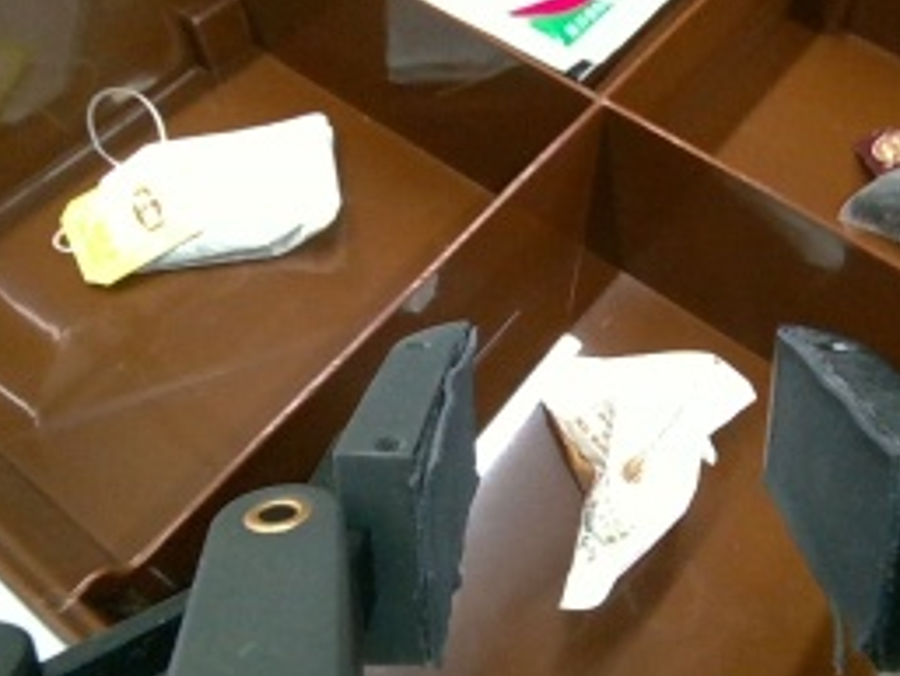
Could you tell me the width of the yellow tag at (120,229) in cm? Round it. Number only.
2
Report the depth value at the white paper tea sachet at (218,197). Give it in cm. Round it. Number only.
19
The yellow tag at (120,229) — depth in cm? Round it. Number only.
18
